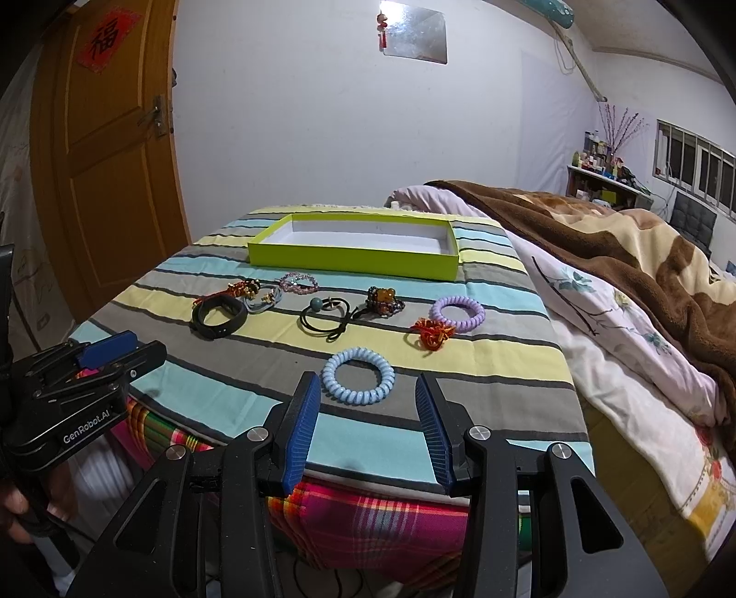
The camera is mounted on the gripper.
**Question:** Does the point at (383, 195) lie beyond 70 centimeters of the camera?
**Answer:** Yes.

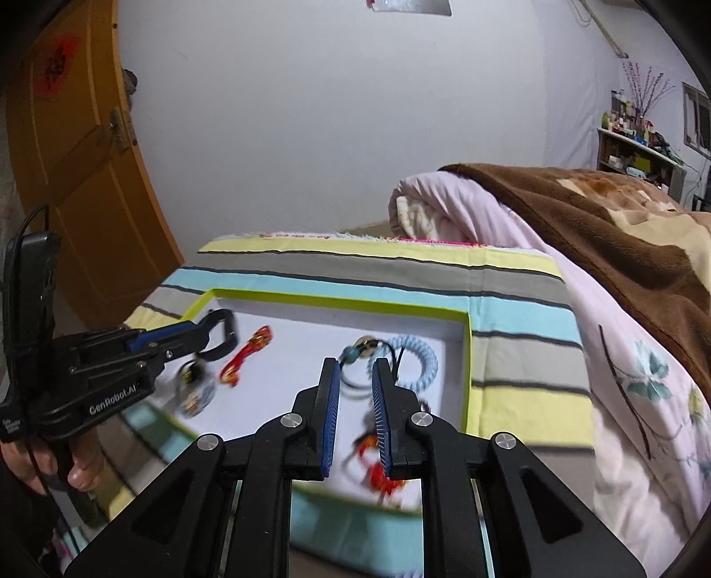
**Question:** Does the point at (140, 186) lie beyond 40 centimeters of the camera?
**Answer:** Yes.

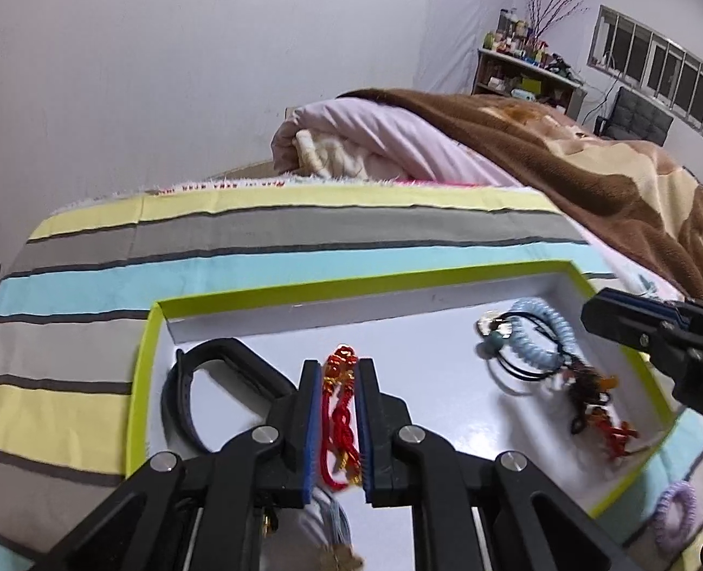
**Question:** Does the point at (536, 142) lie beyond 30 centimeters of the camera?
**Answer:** Yes.

